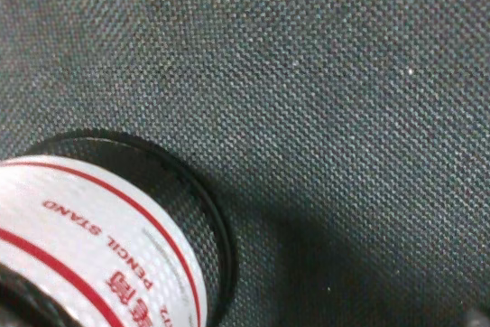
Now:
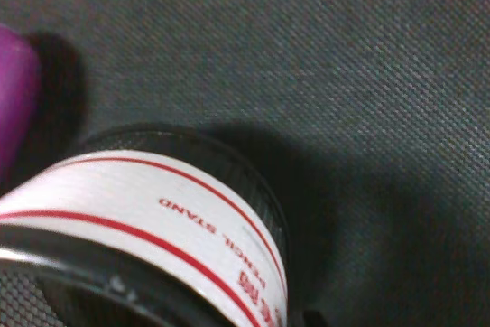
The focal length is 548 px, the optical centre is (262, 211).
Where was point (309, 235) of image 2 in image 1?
out of view
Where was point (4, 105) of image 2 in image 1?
out of view
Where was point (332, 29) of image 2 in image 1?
out of view
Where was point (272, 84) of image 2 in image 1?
out of view
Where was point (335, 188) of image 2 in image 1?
out of view
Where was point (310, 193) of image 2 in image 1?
out of view
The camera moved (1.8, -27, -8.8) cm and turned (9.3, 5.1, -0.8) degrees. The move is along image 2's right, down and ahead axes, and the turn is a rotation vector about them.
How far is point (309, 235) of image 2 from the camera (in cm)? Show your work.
Same point in image 1: out of view, so can't triangulate
Estimated depth ≈ 21.2 cm
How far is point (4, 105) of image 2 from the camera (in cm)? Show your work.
Same point in image 1: out of view, so can't triangulate
Estimated depth ≈ 17.9 cm
